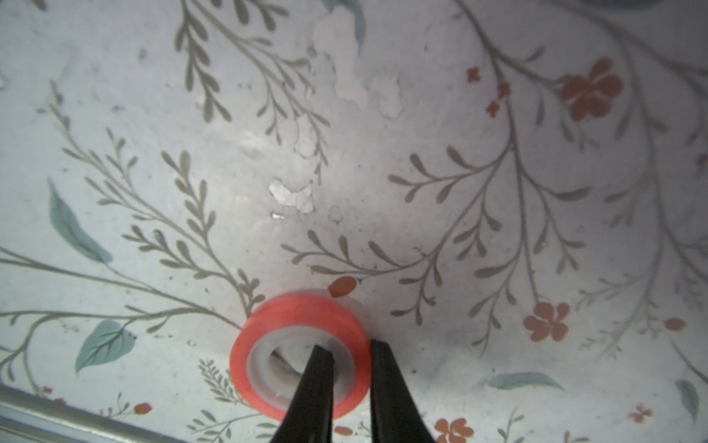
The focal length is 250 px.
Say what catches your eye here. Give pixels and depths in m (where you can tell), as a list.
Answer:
- floor (421,173): 0.079 m
- red tape ring (299,306)

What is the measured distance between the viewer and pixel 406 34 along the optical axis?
0.067m

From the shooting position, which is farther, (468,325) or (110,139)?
(468,325)

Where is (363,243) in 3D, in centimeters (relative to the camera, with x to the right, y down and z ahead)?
(0.4, 0.8, 8.6)

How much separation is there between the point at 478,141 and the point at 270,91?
63 mm

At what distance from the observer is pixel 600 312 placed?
0.311 feet

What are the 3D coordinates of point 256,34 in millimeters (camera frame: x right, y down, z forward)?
(-26, -46, 67)

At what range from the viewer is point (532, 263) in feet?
0.289

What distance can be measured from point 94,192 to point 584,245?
0.544 ft

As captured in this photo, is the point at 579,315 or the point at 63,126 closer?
the point at 63,126

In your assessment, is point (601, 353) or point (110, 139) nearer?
point (110, 139)

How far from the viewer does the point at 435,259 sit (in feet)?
0.288

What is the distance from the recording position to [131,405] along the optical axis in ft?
0.360

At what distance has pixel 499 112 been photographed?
0.239 feet

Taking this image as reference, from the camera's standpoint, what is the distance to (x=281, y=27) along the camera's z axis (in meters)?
0.066

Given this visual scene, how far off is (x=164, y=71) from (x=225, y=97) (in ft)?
0.057

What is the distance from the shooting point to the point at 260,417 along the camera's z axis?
0.112 m
